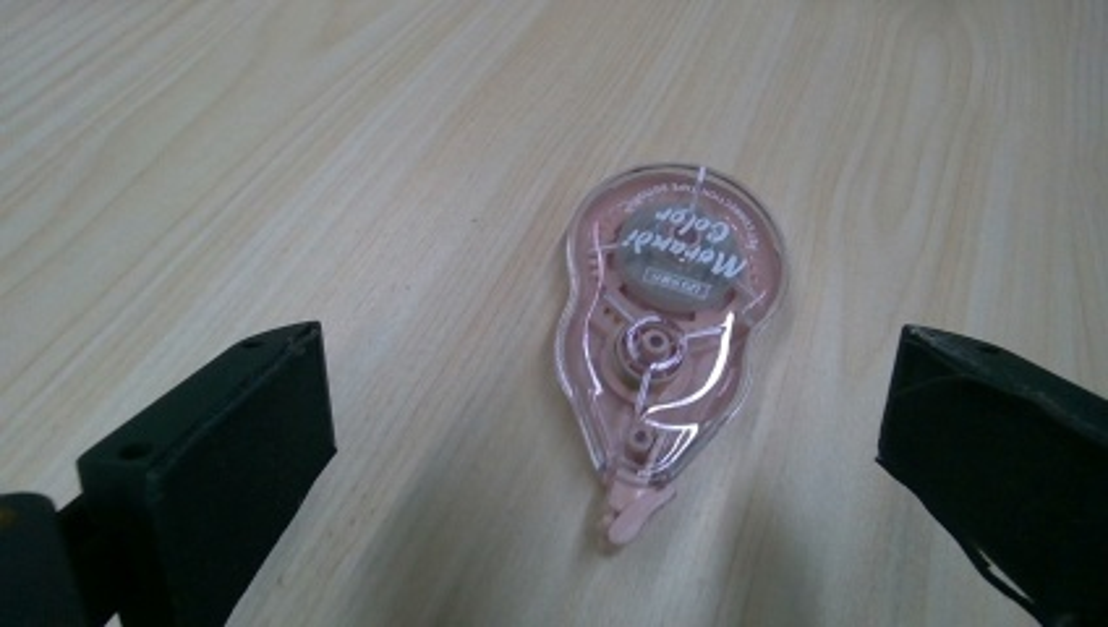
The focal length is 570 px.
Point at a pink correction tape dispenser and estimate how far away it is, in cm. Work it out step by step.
Pixel: (675, 252)
Edge pixels: (556, 345), (749, 365)
Span in the image = sqrt((749 - 556)^2 + (365 - 345)^2) = 194 px
True span ≈ 4.4 cm
Distance = focal length * true span / span in the image = 570 * 4.4 / 194 = 12.9 cm
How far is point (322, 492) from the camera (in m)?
0.11
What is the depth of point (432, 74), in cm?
17.9
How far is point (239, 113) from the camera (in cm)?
16.5
